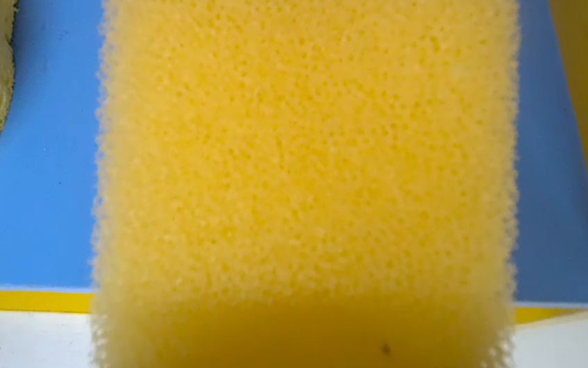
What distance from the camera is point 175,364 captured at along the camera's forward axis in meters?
0.08

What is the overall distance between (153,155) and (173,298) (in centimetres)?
2.1

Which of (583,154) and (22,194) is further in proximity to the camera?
(22,194)

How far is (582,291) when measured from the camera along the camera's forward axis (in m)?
0.14

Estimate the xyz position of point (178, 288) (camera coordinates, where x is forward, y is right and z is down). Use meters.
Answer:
(0.078, -0.018, 0.015)

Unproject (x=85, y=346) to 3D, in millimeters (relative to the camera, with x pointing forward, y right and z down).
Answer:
(307, -128, 91)

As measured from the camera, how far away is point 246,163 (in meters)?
0.08

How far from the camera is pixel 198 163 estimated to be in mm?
76

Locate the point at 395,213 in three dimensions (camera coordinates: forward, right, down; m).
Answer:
(0.076, 0.016, 0.004)

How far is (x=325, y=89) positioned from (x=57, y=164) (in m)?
0.14

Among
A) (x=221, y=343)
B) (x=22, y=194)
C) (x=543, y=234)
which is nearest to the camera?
(x=221, y=343)

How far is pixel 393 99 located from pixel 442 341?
0.119ft

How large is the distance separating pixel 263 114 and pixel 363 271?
0.03m

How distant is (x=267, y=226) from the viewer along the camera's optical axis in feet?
0.25

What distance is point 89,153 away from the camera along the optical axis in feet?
0.59

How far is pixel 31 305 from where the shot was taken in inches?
12.23

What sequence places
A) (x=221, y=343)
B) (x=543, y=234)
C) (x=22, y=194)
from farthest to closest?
1. (x=22, y=194)
2. (x=543, y=234)
3. (x=221, y=343)

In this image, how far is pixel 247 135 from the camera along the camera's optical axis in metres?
0.07

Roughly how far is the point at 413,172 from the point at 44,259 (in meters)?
0.14

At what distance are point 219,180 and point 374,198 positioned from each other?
0.082ft

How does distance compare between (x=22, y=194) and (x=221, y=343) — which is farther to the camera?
(x=22, y=194)

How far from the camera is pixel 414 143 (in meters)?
0.08
